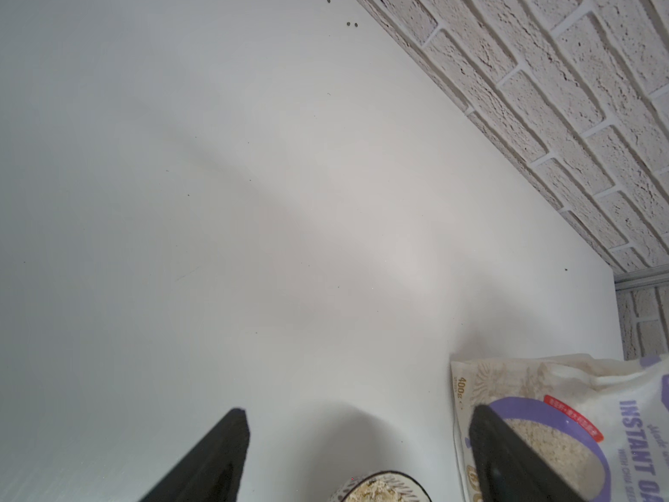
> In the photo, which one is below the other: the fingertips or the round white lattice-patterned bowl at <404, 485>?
The round white lattice-patterned bowl at <404, 485>
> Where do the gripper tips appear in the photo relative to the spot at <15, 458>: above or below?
Above
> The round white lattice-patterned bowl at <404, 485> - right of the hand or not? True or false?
True
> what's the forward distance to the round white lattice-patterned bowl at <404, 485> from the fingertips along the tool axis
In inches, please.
2.3
